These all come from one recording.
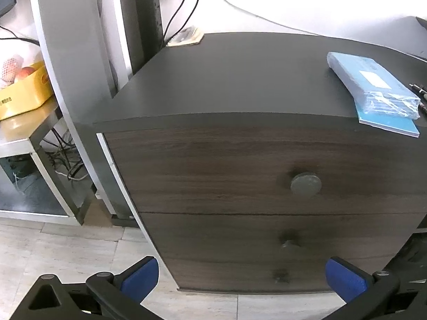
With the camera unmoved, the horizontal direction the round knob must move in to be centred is left.
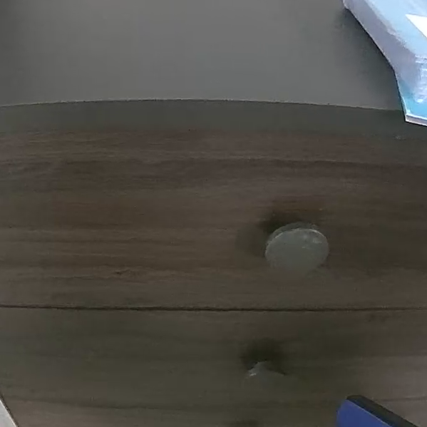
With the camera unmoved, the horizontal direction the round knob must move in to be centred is left.
